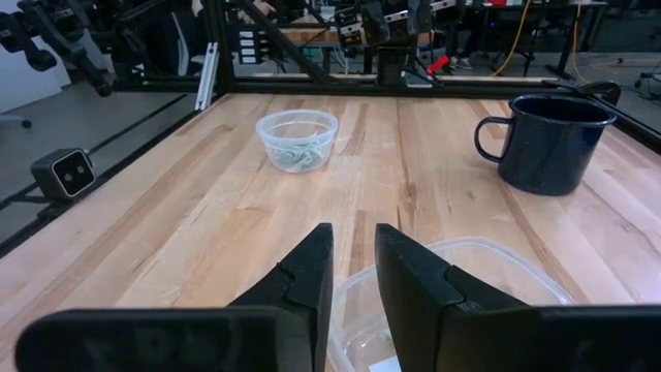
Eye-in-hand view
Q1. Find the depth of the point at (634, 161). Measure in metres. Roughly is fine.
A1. approximately 0.47 m

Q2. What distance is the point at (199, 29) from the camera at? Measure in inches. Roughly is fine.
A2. approximately 30 in

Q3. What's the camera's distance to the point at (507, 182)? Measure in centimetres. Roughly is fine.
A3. approximately 42 cm

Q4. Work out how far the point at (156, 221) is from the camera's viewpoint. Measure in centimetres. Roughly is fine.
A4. approximately 36 cm

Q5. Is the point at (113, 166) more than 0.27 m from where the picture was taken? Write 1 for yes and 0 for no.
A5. 1

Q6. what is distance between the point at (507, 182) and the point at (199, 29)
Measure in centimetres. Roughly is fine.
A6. approximately 72 cm

